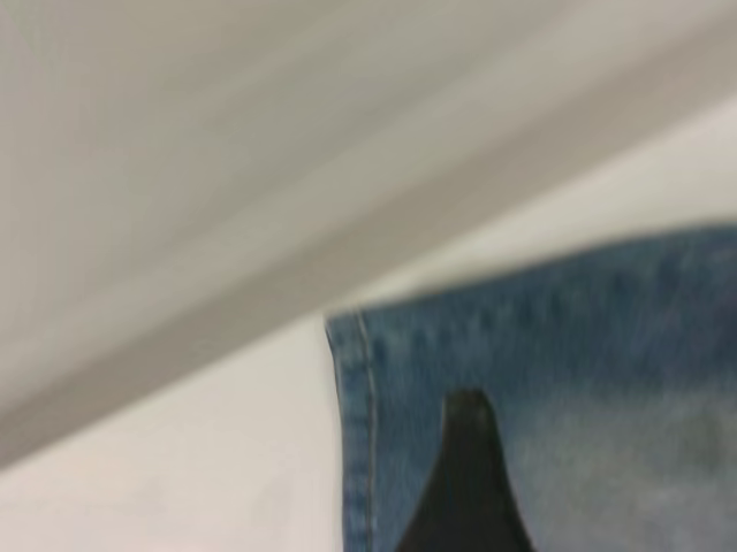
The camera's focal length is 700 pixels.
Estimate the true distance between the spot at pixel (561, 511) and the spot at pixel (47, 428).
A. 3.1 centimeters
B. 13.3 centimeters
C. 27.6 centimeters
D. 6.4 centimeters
C. 27.6 centimeters
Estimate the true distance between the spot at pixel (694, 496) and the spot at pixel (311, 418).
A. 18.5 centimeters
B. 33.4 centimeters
A. 18.5 centimeters
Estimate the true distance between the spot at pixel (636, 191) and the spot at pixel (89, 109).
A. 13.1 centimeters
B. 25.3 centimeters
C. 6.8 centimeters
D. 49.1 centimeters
B. 25.3 centimeters
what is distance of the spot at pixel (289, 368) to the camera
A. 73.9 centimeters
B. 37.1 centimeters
B. 37.1 centimeters
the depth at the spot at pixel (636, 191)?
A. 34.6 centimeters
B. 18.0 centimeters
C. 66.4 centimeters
A. 34.6 centimeters
